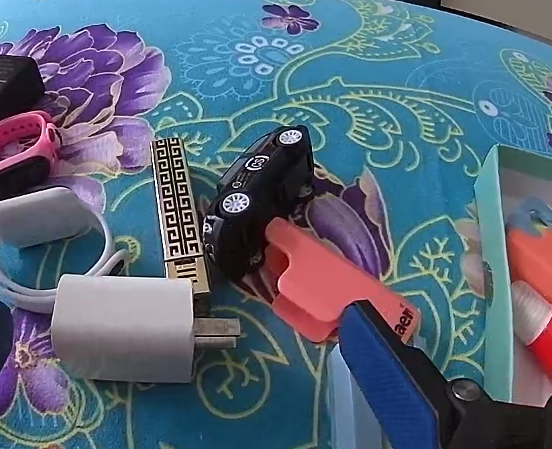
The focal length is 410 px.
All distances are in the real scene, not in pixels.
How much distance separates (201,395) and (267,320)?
0.126 feet

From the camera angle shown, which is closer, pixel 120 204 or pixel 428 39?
pixel 120 204

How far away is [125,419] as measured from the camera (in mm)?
125

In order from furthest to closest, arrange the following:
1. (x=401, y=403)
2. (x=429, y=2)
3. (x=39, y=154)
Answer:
1. (x=429, y=2)
2. (x=39, y=154)
3. (x=401, y=403)

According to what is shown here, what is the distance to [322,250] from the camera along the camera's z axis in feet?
0.508

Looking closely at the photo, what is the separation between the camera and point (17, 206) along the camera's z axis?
13.6cm

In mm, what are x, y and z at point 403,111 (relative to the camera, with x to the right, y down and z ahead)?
(79, -65, 234)

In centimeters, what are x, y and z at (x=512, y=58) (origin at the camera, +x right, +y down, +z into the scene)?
(21.0, -12.9, 28.7)

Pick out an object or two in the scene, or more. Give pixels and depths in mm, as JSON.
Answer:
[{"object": "black toy car", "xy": [259, 190], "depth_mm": 157}, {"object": "box", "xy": [485, 211], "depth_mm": 181}, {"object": "black-and-gold patterned lighter", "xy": [178, 217], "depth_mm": 159}, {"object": "white charger", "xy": [125, 328], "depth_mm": 107}, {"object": "flowered blanket", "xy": [242, 50], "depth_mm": 255}, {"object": "white watch", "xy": [41, 237], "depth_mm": 155}]

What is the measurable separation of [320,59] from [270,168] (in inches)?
5.09

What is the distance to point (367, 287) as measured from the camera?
0.483 feet

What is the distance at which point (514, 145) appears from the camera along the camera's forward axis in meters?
0.229

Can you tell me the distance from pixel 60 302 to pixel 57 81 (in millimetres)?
192

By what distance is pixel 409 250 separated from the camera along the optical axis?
0.595 ft

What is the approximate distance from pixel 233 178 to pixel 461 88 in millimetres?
188

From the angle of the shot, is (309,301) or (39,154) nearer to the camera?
(309,301)

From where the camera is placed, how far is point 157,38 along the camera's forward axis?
0.858ft

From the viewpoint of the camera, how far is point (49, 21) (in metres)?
0.280
